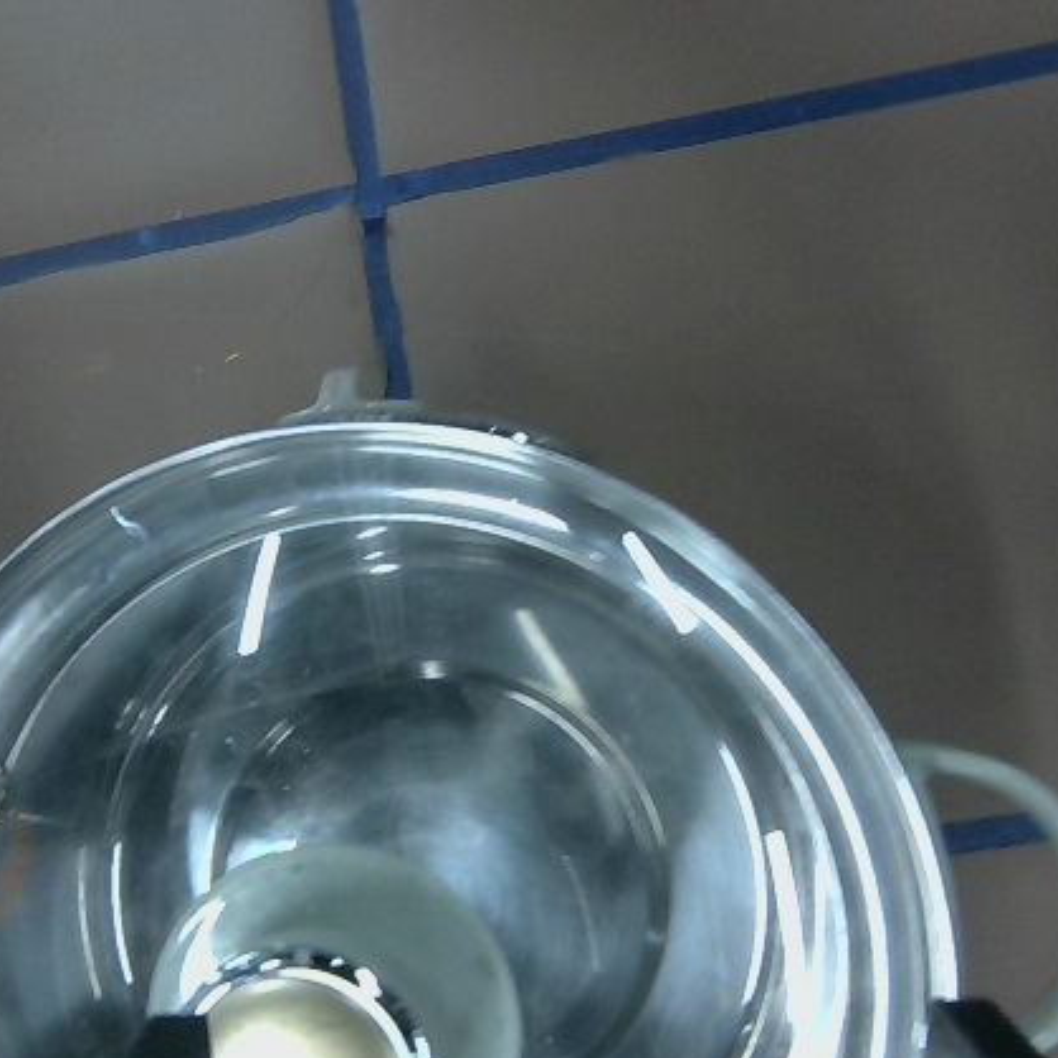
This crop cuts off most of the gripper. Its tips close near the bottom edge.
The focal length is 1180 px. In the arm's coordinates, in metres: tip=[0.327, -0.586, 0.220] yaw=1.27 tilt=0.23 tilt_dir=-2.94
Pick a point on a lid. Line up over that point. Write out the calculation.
Lid: at (431, 646)
Where the gripper would land: (590, 867)
Gap right in the picture ≈ -0.040 m
Gap up in the picture ≈ 0.063 m
Picture right, in the arm's axes = (cos(yaw), sin(yaw)) = (cos(1.27), sin(1.27)) = (0.296, 0.955)
Picture up, in the arm's axes = (-sin(yaw), cos(yaw)) = (-0.955, 0.296)
Move = gap right * picture right + gap up * picture up = -0.040 * (0.296, 0.955) + 0.063 * (-0.955, 0.296) = (-0.072, -0.020) m
Target = tip + move = (0.327, -0.586) + (-0.072, -0.020) = (0.255, -0.606) m
Distance to move = sqrt((-0.072)^2 + (-0.020)^2) = 0.075 m
Lined up already (within 0.02 m)? 0.075 >= 0.02, so no
